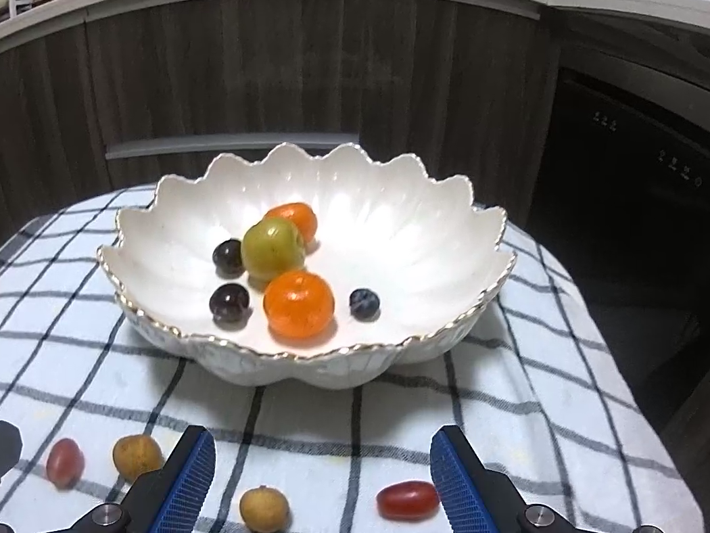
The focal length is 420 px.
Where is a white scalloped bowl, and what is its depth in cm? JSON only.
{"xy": [401, 233], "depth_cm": 35.1}
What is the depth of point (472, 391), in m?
0.239
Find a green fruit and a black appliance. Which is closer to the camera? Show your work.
Green fruit: at (273, 248), depth ≈ 28.5 cm
Black appliance: at (667, 190), depth ≈ 39.2 cm
Depths: 28.5 < 39.2
Closer to the camera: green fruit
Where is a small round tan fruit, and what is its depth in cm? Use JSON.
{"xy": [266, 511], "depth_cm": 16.9}
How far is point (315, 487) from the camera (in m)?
0.197
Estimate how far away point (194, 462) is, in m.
0.101
